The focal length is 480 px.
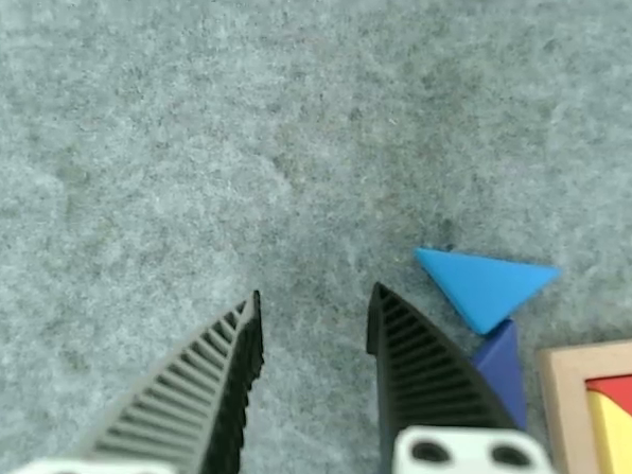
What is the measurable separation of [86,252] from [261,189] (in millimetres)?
61

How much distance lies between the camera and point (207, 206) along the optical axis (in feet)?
0.53

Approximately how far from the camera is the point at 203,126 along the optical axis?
0.17 m

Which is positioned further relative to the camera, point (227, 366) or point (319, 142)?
point (319, 142)

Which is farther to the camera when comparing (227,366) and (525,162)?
(525,162)

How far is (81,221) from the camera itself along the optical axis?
15.9 cm

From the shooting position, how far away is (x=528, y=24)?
0.18m

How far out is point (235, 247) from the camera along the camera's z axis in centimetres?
16.0

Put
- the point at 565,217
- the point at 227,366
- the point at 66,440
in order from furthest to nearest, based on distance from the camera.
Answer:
the point at 565,217
the point at 66,440
the point at 227,366

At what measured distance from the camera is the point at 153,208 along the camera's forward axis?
161 millimetres

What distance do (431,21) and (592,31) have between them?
62mm

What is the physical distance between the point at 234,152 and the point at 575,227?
4.80 inches

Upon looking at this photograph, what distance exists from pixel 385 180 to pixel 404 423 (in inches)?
3.88

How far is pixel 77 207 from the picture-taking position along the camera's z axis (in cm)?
16.0

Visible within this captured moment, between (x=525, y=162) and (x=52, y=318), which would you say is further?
(x=525, y=162)

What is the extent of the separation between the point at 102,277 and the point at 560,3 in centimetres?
19.5

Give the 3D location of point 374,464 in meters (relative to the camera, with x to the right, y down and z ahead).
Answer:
(0.018, 0.071, 0.149)

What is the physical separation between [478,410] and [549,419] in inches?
3.47

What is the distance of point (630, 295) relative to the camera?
0.542ft

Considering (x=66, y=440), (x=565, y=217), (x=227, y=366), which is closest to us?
(x=227, y=366)

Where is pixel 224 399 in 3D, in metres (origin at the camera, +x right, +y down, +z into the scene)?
(-0.018, 0.032, 0.095)

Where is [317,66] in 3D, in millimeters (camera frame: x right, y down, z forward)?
(1, -62, 176)

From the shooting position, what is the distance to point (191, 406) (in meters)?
0.09
